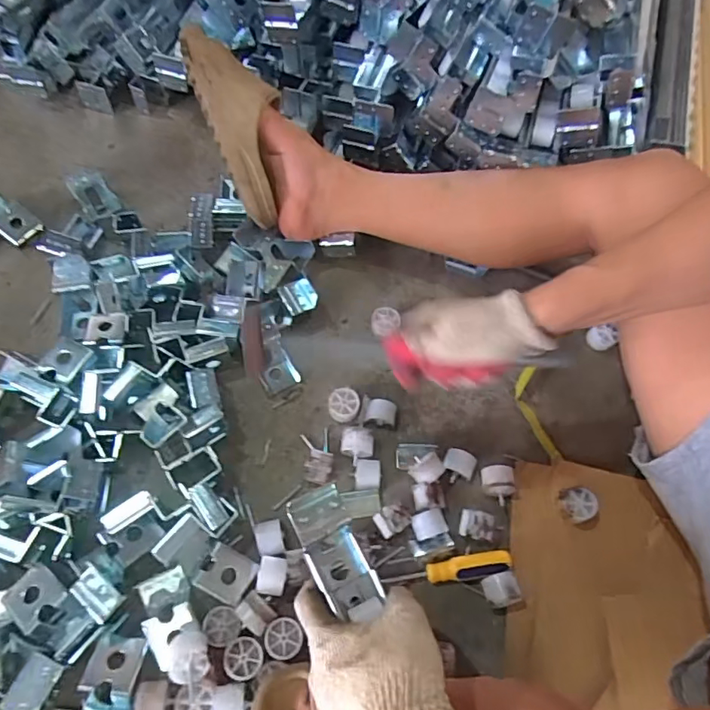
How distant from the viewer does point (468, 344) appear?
420mm

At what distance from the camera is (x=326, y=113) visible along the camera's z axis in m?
0.743

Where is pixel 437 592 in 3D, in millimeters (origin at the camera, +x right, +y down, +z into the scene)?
(84, 243, 531)

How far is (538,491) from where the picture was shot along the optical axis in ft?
1.890

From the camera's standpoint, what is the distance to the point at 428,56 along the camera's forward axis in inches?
24.95

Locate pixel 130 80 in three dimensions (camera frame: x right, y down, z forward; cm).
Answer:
(-34.7, -42.3, 79.6)

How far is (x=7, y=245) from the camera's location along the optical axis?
0.685 m

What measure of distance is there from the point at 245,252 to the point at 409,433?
0.314 m

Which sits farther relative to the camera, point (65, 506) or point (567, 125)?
point (567, 125)

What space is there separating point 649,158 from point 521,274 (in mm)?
203

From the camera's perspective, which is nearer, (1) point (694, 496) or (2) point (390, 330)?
(1) point (694, 496)

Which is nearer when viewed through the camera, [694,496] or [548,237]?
[694,496]

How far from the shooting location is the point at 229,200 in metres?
0.712

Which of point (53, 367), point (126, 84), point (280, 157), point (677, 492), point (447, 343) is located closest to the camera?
point (447, 343)

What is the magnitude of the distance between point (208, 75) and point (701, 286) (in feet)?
1.830

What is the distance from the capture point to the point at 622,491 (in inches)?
22.52

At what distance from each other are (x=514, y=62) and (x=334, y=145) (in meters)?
0.293

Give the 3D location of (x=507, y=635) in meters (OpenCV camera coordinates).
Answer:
(0.152, 0.279, 0.517)

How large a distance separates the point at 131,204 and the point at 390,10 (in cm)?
43.7

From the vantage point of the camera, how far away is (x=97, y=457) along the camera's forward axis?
53.7cm

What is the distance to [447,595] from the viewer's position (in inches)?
20.87

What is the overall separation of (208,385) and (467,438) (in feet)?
1.003

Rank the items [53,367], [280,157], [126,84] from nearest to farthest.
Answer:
[53,367] < [280,157] < [126,84]
